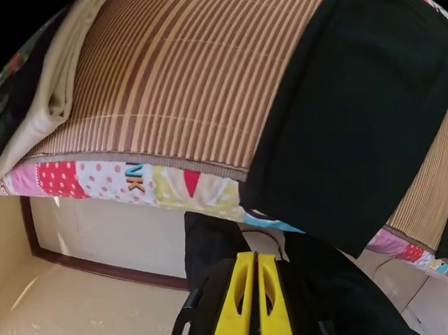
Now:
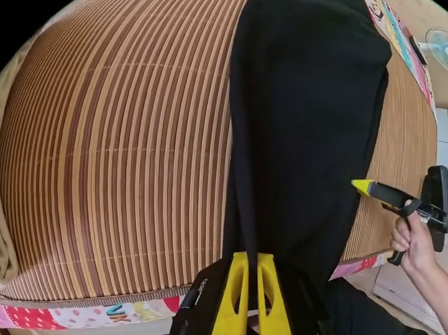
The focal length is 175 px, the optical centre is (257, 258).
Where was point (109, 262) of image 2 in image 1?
[149, 119]
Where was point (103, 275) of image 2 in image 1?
[139, 130]
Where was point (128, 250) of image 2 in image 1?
[171, 112]
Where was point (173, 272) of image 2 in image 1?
[204, 143]
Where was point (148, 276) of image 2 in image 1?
[179, 141]
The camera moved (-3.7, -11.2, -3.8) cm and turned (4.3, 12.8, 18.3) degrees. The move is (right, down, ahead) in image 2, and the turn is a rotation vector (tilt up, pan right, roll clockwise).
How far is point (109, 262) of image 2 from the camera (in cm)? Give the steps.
In image 1: (149, 119)
Lens distortion: too large to triangulate
Estimated depth ≈ 16.2 cm
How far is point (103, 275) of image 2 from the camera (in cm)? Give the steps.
In image 1: (139, 130)
Lens distortion: too large to triangulate
Estimated depth ≈ 16.2 cm
